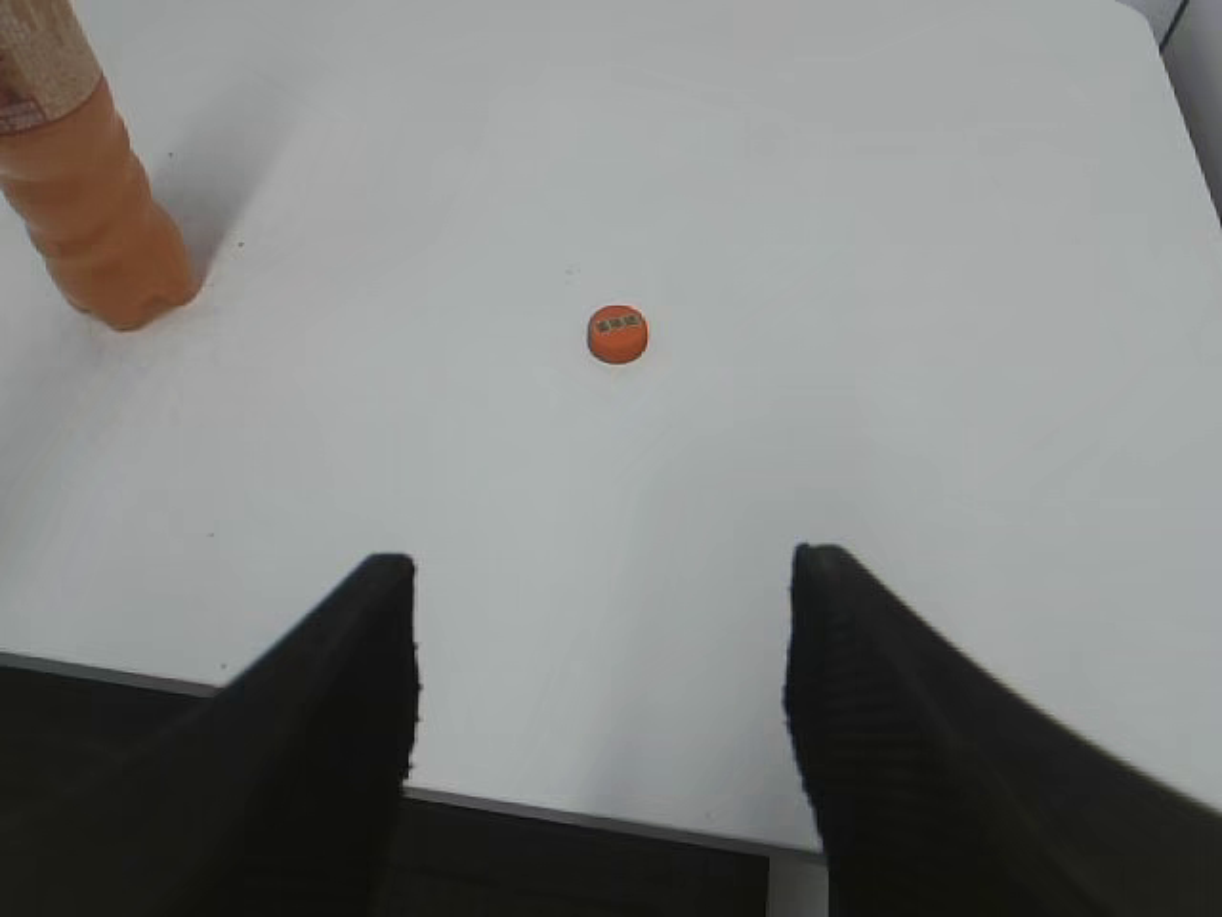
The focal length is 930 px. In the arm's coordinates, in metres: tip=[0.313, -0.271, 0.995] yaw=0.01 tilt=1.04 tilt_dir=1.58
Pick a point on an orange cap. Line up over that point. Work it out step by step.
Orange cap: at (617, 335)
Spot straight below the gripper: (589, 905)
Error right in the image ≈ 0.013 m
Error up in the image ≈ 0.239 m
Image right, in the arm's axes = (cos(yaw), sin(yaw)) = (cos(0.01), sin(0.01)) = (1.000, 0.010)
Image up, in the arm's axes = (-sin(yaw), cos(yaw)) = (-0.010, 1.000)
Move = error right × image right + error up × image up = 0.013 × (1.000, 0.010) + 0.239 × (-0.010, 1.000) = (0.011, 0.239) m
Target = tip + move = (0.313, -0.271) + (0.011, 0.239) = (0.324, -0.032) m
Length of the move = √(0.011² + 0.239²) = 0.239 m
Lined up before moving (within 0.02 m)? 0.239 ≥ 0.02, so no
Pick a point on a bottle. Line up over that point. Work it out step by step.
Bottle: at (73, 180)
Spot straight below the gripper: (589, 905)
Error right in the image ≈ -0.212 m
Error up in the image ≈ 0.261 m
Image right, in the arm's axes = (cos(yaw), sin(yaw)) = (cos(0.01), sin(0.01)) = (1.000, 0.010)
Image up, in the arm's axes = (-sin(yaw), cos(yaw)) = (-0.010, 1.000)
Move = error right × image right + error up × image up = -0.212 × (1.000, 0.010) + 0.261 × (-0.010, 1.000) = (-0.215, 0.259) m
Target = tip + move = (0.313, -0.271) + (-0.215, 0.259) = (0.098, -0.012) m
Length of the move = √((-0.215)² + 0.259²) = 0.337 m
Lined up before moving (within 0.02 m)? 0.337 ≥ 0.02, so no
